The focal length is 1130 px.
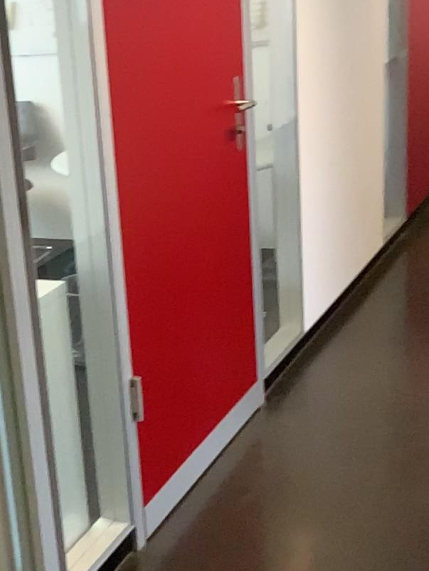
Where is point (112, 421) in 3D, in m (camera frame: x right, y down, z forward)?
(-0.26, 0.35, 2.94)

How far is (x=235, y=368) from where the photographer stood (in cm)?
375

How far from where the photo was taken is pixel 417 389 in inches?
157

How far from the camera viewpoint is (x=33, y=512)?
2275 mm

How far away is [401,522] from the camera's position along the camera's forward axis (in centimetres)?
311

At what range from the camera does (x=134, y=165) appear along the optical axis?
9.65 feet

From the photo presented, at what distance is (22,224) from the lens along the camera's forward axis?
7.25 ft

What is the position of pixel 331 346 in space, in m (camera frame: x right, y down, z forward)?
(0.44, 0.24, 4.40)

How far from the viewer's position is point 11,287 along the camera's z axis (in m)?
2.16

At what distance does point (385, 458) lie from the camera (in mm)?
3487

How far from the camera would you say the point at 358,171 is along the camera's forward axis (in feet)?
16.7
